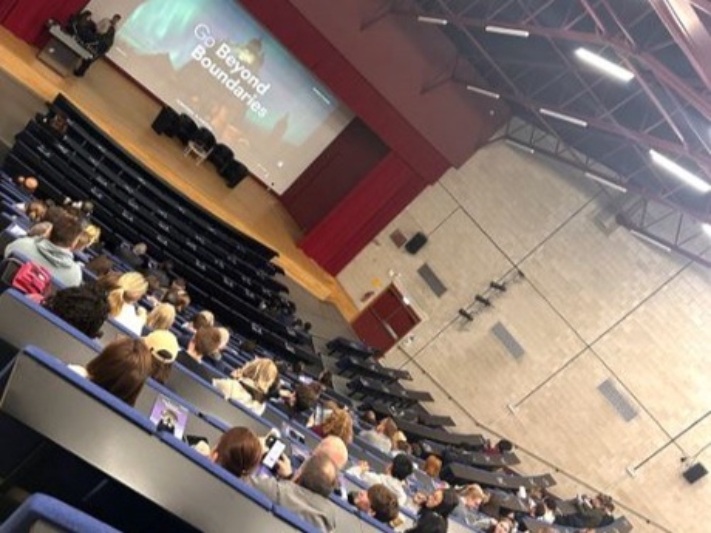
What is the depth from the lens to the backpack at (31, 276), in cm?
343.4
